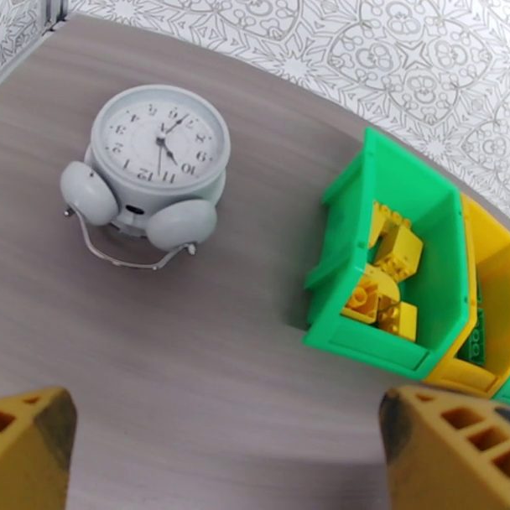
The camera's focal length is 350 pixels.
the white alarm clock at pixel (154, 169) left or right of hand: Left
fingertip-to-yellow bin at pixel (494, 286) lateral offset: Right: 31 centimetres
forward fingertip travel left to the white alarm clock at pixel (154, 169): 17 centimetres
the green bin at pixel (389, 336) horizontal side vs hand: Right
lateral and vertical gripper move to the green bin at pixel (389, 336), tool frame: Right: 12 centimetres and down: 8 centimetres
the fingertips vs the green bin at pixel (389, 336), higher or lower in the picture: Lower
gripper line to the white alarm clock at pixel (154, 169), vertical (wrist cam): Up: 2 centimetres
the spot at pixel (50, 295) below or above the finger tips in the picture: Above
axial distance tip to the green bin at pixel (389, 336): 11 centimetres
